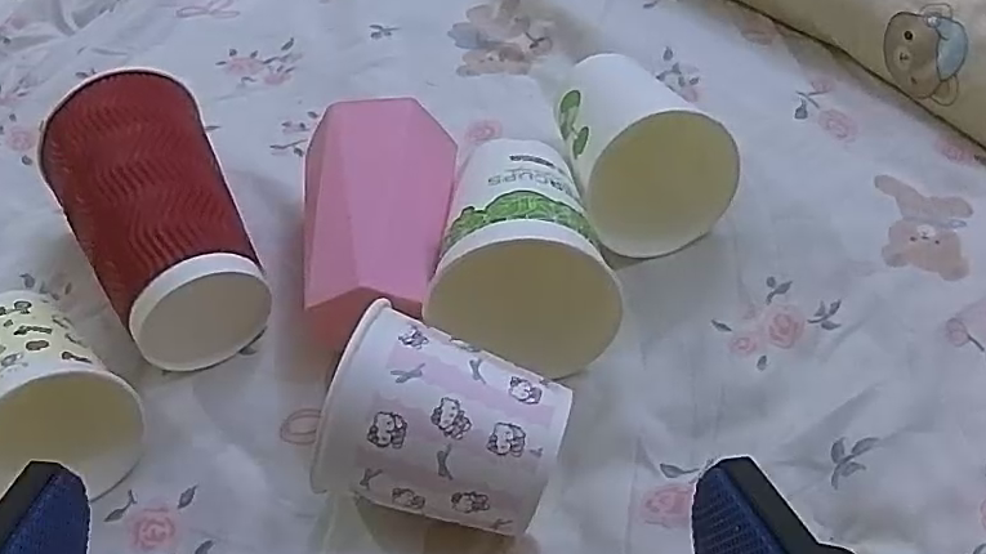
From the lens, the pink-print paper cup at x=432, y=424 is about 23.4 cm away.
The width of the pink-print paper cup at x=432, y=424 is 7.3 cm.
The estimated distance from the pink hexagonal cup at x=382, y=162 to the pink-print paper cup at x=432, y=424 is 12.2 cm.
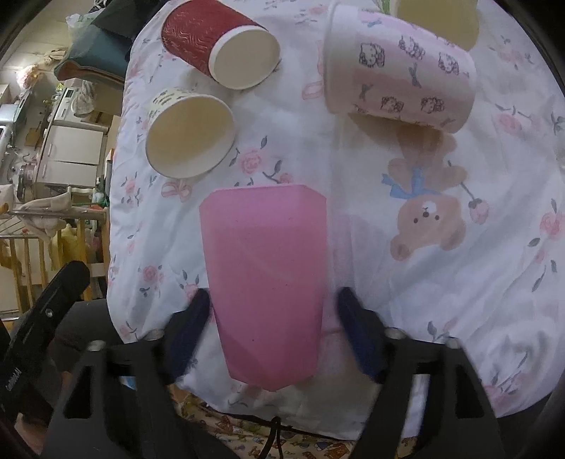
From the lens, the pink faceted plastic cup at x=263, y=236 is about 8.6 cm away.
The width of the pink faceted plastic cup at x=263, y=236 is 5.6 cm.
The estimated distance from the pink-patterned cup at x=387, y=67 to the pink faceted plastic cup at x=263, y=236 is 8.9 cm.
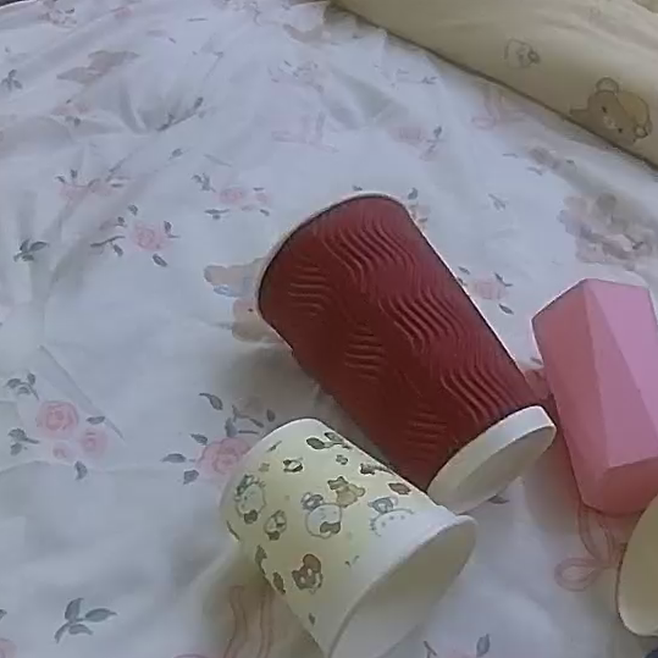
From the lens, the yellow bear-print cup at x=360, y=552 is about 22.7 cm away.
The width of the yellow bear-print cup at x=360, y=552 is 5.6 cm.
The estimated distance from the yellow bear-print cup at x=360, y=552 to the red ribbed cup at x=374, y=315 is 11.2 cm.
